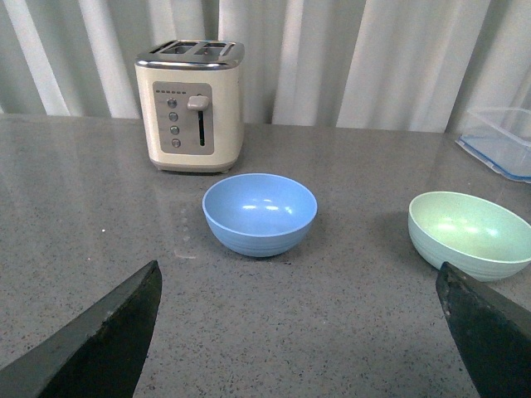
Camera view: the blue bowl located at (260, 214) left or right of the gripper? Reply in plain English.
Left!

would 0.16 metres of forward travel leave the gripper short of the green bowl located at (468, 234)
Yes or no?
Yes

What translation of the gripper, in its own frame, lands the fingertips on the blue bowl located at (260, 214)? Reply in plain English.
The fingertips will meet the blue bowl located at (260, 214) after a gripper-frame move of 0.015 metres left, 0.164 metres down and 0.299 metres forward.

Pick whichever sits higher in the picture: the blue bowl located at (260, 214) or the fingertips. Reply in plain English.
In the picture, the blue bowl located at (260, 214) appears higher than the fingertips.

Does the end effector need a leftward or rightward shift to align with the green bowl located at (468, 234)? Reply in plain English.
Pretty sure it's right.

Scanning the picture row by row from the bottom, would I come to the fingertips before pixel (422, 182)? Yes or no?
Yes.

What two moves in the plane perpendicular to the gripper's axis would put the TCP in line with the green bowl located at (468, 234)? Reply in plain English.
Move the gripper 0.246 metres right and 0.170 metres down.

